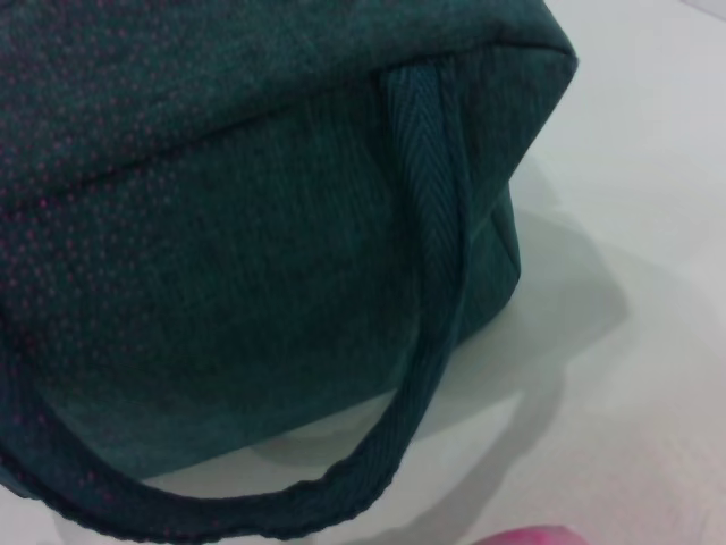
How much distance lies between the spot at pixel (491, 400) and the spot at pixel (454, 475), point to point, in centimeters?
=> I'd say 3.6 cm.
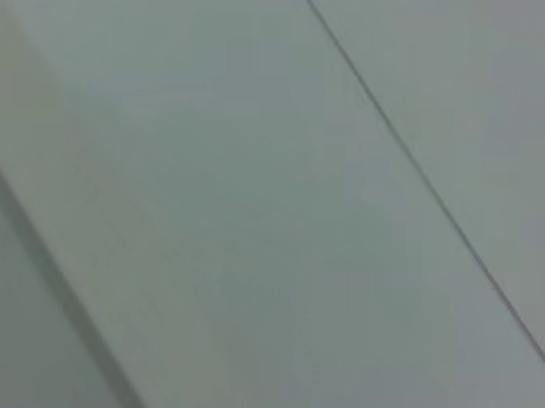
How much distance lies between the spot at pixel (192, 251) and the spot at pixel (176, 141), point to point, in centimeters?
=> I'd say 10.4 cm.
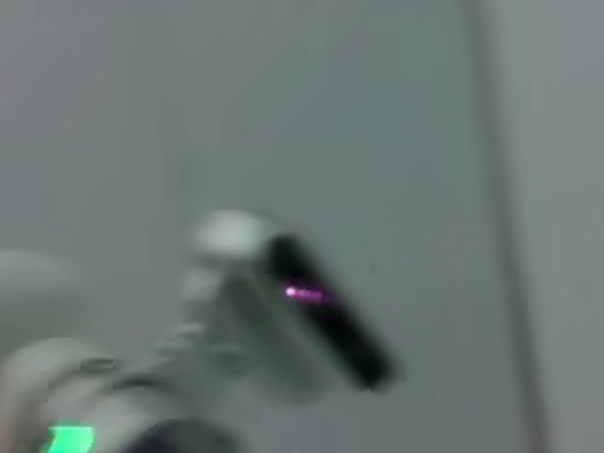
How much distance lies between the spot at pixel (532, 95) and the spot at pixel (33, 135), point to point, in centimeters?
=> I'd say 56.2 cm.
